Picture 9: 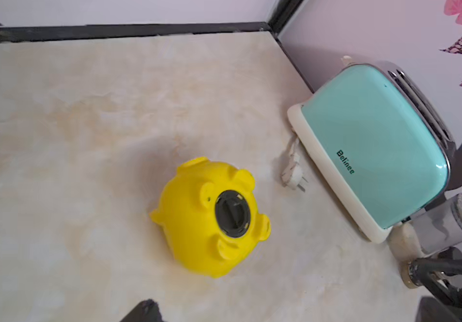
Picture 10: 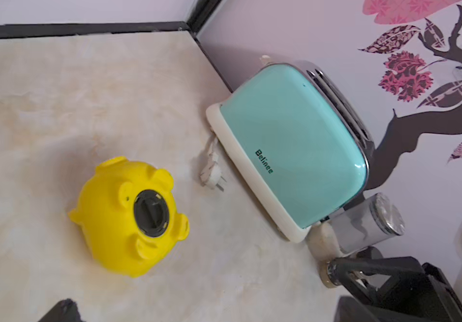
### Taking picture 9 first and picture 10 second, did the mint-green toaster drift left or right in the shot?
left

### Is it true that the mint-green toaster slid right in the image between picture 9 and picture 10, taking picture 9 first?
no

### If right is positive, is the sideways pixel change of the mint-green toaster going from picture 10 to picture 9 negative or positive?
positive

